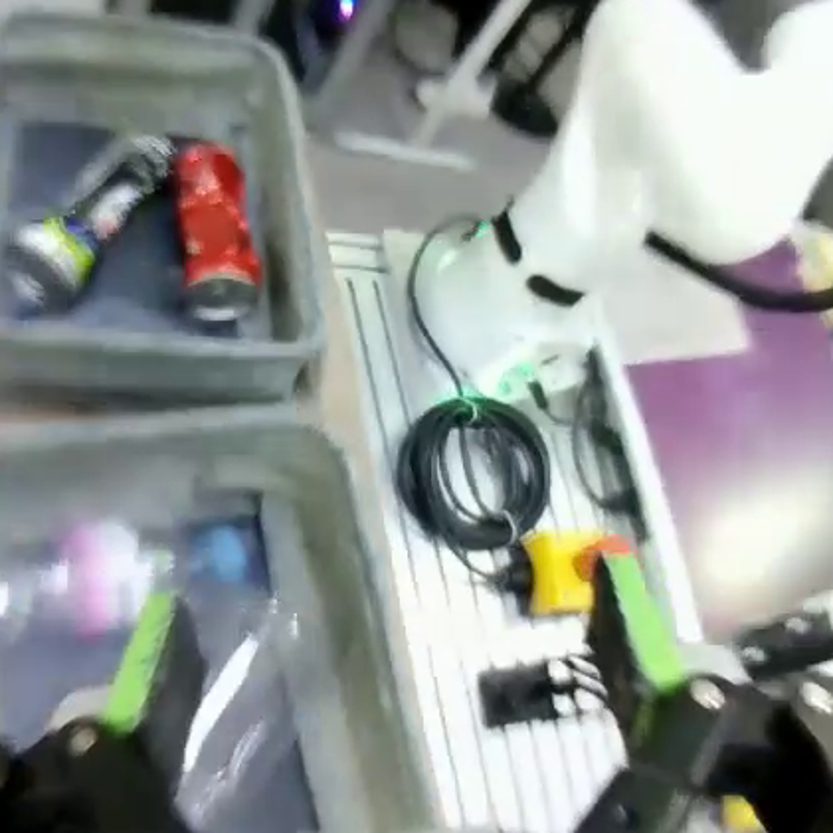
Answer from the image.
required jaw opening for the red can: 4.4 centimeters
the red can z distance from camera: 44.1 centimeters
